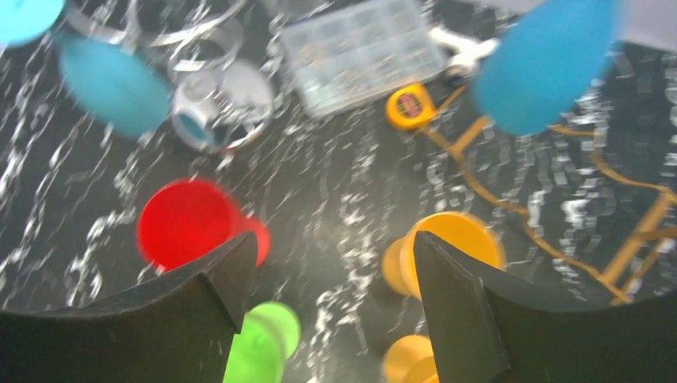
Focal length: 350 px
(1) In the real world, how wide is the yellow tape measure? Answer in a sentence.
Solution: It's about 7.0cm across.
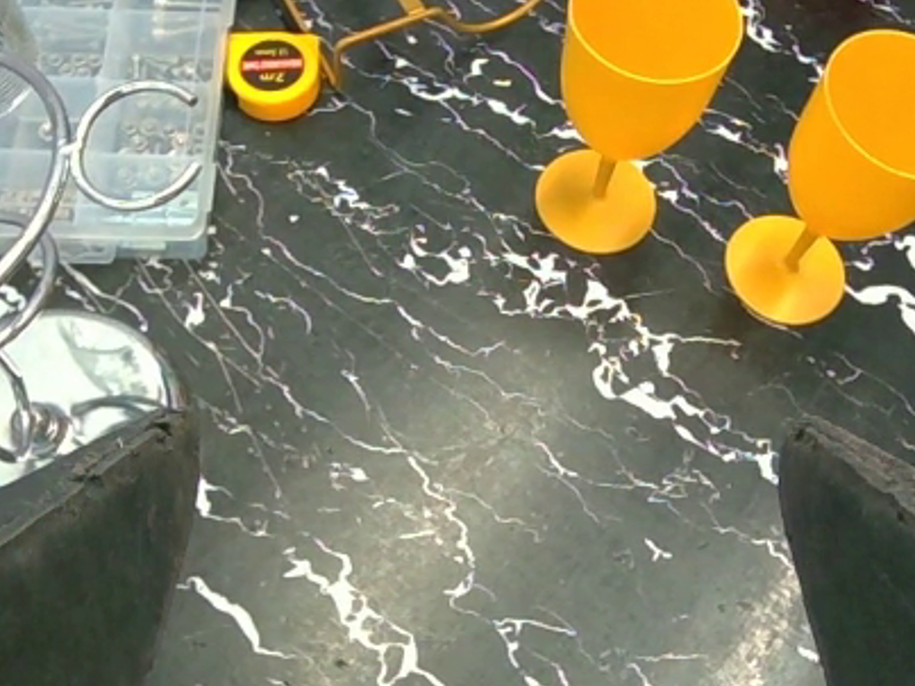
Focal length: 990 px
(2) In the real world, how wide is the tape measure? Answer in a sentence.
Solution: It's about 5.7cm across.
